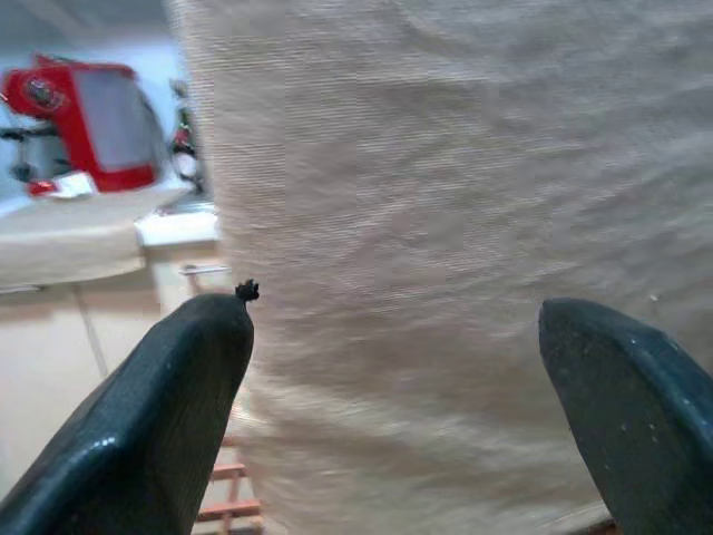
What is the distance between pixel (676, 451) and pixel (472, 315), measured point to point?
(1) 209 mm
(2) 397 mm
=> 1
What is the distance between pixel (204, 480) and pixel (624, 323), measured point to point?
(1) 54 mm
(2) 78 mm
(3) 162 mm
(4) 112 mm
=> 2
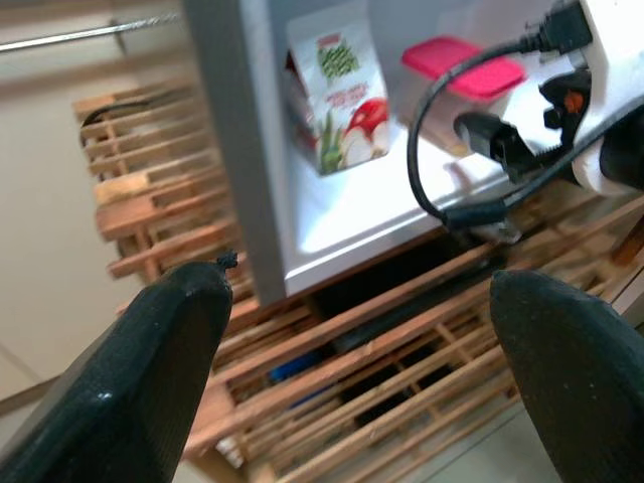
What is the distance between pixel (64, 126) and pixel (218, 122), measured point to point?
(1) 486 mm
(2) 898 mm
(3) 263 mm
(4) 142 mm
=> 1
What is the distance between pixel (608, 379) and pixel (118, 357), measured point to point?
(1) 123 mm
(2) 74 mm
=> 2
